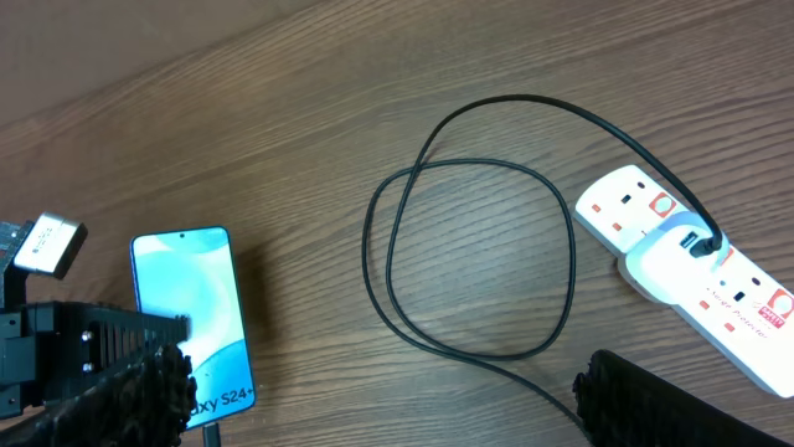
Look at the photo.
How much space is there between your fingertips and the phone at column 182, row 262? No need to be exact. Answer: I'd put it at 0.29 m.
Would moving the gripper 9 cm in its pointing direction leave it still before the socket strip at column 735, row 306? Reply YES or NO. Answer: YES
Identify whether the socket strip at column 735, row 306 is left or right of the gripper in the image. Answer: right
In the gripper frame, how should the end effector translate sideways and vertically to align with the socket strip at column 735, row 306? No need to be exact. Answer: Go 0.26 m to the right and 0.11 m down.
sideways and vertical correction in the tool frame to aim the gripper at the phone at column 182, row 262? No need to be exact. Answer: In the gripper's frame, pointing the fingers straight at the phone at column 182, row 262 calls for a shift of 0.17 m to the left and 0.09 m down.
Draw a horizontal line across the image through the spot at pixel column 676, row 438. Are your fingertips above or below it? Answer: The fingertips appear above the spot at pixel column 676, row 438 in the image.
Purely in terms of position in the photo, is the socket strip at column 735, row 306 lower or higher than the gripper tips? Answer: The socket strip at column 735, row 306 is higher in the photo.
